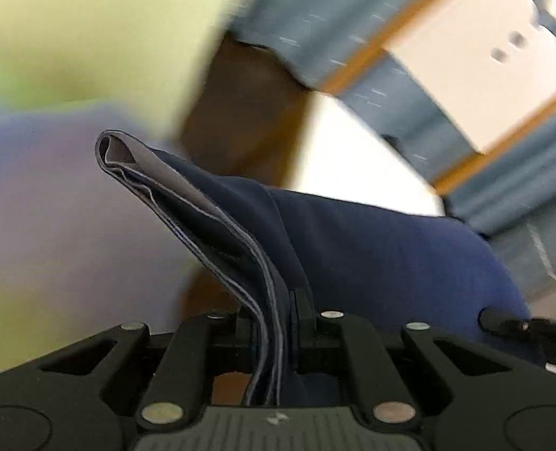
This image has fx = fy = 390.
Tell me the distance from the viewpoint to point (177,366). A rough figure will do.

76 mm.

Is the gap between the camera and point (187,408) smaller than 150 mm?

Yes.

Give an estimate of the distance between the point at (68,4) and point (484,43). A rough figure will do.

692 mm.

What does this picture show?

A black gripper at the bottom edge is close up against a piece of fabric, with a blurry background behind it.

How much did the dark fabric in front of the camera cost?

Can't tell from the photo.

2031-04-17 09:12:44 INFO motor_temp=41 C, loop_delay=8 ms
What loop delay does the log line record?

8 ms

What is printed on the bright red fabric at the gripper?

The fabric is navy blue, not red.

